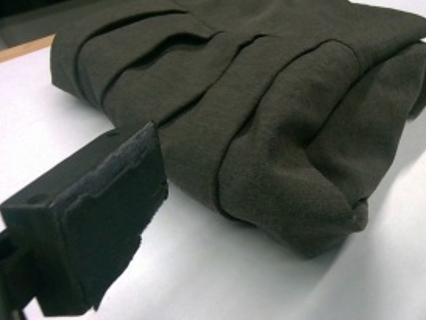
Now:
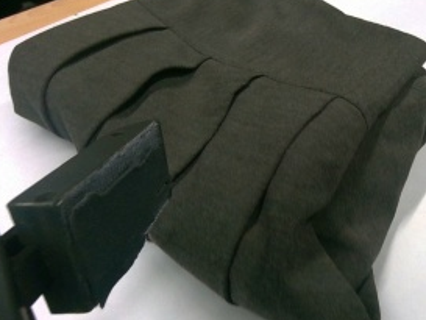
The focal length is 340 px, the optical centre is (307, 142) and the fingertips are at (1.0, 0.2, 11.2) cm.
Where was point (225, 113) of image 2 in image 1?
[229, 62]
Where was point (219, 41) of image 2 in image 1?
[232, 23]
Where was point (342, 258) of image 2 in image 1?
[333, 179]
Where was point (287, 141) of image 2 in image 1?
[281, 66]
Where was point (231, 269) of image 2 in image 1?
[220, 170]
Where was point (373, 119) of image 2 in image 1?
[367, 63]
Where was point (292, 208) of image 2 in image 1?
[278, 109]
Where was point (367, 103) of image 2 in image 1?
[360, 46]
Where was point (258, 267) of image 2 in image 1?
[244, 164]
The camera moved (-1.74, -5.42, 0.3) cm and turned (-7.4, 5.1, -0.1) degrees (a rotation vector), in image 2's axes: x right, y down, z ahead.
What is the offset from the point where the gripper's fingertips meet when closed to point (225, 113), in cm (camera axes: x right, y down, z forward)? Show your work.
In image 1: (229, 62)
Lens distortion: small
With the camera's turn undone = (229, 62) rotated by (7.4, -5.1, 0.1) degrees = (193, 11)
Disparity in y = 11 - 113 = -102 px
Pixels from centre = 11 - 142 = -131 px
Depth = (focal length · move down - pixels from centre · move ahead) / disparity = (340 · (-5.42) - (-131) · 0.3) / (-102) = (-1842.8 - (-39.3)) / (-102) = -1803.5 / (-102) = 17.7 cm
Right of the camera = (x - centre x) · depth / focal length = (225 - 307) · 17.7 / 340 = -4.3 cm
Down from the camera = (y - centre y) · depth / focal length = (113 - 142) · 17.7 / 340 = -1.5 cm
From the fingertips = (right, down, depth) - fingertips = (-4.3, -1.5, 17.7) - (1.0, 0.2, 11.2) = (-5.3, -1.7, 6.5) cm
Would closing now pinch that exact spot? no
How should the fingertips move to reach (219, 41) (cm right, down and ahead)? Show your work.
In image 1: (232, 23)
Lens distortion: small
With the camera's turn undone = (232, 23) rotated by (7.4, -5.1, 0.1) degrees = (194, -33)
Disparity in y = -33 - 41 = -74 px
Pixels from centre = -33 - 142 = -175 px
Depth = (focal length · move down - pixels from centre · move ahead) / disparity = (340 · (-5.42) - (-175) · 0.3) / (-74) = (-1842.8 - (-52.5)) / (-74) = -1790.3 / (-74) = 24.2 cm
Right of the camera = (x - centre x) · depth / focal length = (219 - 307) · 24.2 / 340 = -6.3 cm
Down from the camera = (y - centre y) · depth / focal length = (41 - 142) · 24.2 / 340 = -7.2 cm
From the fingertips = (right, down, depth) - fingertips = (-6.3, -7.2, 24.2) - (1.0, 0.2, 11.2) = (-7.3, -7.4, 13.0) cm
Would closing now pinch that exact spot? no
